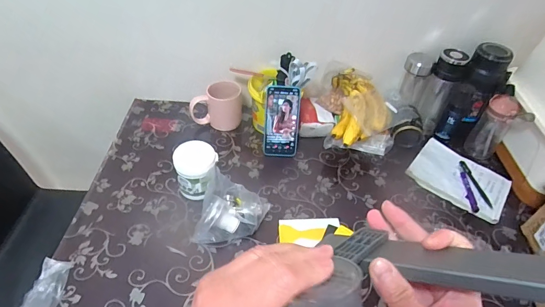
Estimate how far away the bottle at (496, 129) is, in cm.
84.7
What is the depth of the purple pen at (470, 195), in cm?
79.6
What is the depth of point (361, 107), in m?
0.807
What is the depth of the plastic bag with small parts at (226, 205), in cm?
69.2
